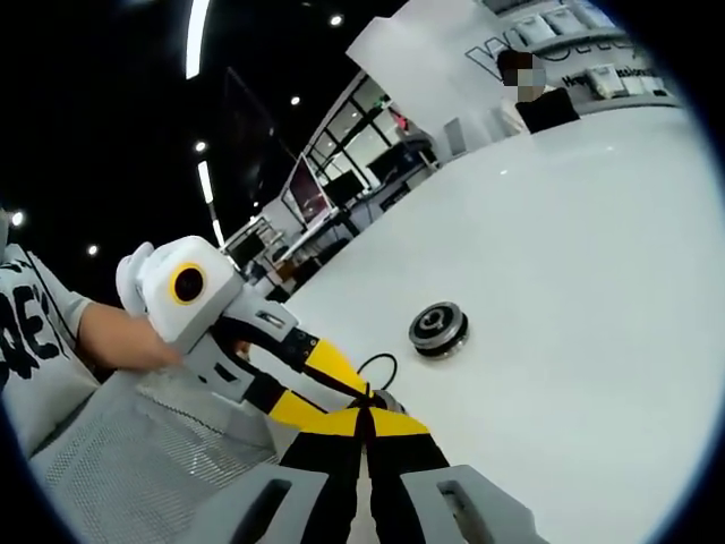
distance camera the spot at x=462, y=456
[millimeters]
About 91 millimeters.
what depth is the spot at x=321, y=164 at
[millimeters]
About 4024 millimeters.
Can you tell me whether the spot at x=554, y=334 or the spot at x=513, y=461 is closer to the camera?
The spot at x=513, y=461.
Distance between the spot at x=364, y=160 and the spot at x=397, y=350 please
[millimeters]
About 3967 millimeters.
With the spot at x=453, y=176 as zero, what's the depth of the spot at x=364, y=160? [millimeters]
About 2844 millimeters.
